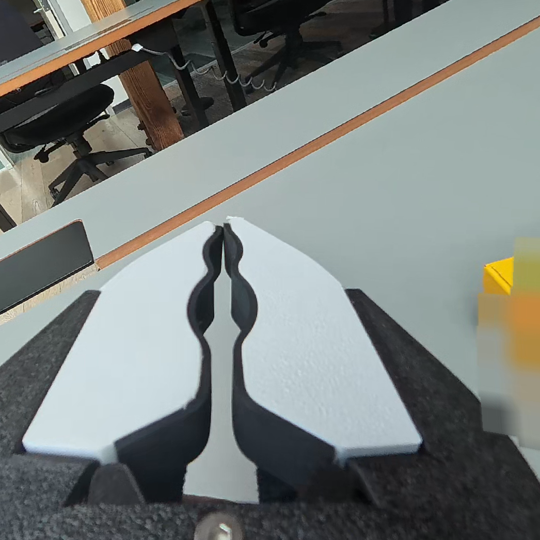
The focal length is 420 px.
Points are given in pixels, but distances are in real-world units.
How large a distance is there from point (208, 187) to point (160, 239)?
7.3 cm

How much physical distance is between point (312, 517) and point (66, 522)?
1.18 inches

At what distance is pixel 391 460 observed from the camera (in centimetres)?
6.6

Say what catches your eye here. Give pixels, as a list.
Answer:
- box (500, 275)

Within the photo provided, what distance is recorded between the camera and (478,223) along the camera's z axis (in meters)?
0.246

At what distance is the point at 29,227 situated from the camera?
1.377ft

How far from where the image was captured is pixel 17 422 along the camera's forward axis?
63mm

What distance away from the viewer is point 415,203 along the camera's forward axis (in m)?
0.273

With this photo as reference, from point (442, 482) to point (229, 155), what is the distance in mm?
377

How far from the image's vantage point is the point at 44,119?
5.848 ft

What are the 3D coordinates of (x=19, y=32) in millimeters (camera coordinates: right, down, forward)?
(-1286, -1213, 1929)

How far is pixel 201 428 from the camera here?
0.242 ft

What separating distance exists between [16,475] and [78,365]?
0.066 feet

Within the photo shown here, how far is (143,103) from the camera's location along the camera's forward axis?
225.4 cm

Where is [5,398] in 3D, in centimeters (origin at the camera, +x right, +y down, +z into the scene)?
(-4.5, 2.1, 6.6)
